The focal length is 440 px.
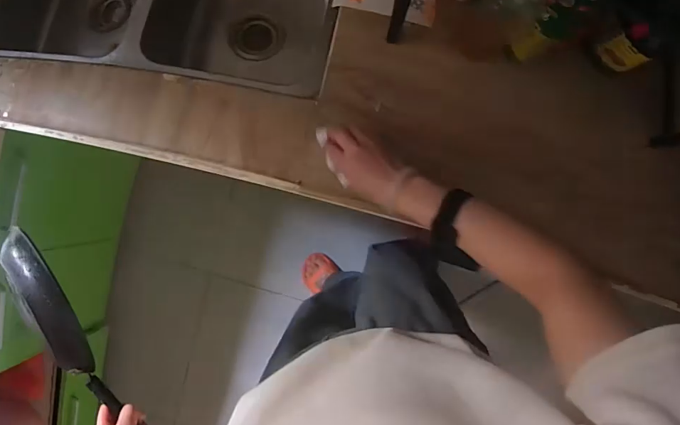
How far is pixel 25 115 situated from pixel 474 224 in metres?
0.695

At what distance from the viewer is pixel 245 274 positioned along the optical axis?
1337 mm

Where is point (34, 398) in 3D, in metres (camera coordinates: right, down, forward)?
(-0.820, 0.518, 0.906)

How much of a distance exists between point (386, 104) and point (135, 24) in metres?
0.430

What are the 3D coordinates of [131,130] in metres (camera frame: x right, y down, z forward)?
(-0.304, -0.126, 0.588)

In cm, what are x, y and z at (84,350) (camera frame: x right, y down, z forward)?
(-29.0, 16.0, 42.3)

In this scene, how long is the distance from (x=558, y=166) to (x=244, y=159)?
43.9 centimetres

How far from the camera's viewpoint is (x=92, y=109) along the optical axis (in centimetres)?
58.5

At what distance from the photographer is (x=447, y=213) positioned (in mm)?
486

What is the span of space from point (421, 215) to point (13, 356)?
93.2cm

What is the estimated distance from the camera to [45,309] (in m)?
0.393

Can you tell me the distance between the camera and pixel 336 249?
4.483ft

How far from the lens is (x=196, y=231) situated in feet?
4.235

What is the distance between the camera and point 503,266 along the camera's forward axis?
407 mm

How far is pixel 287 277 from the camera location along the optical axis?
1.343 m

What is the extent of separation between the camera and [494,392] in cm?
24.5

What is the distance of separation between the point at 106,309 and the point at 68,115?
0.916m
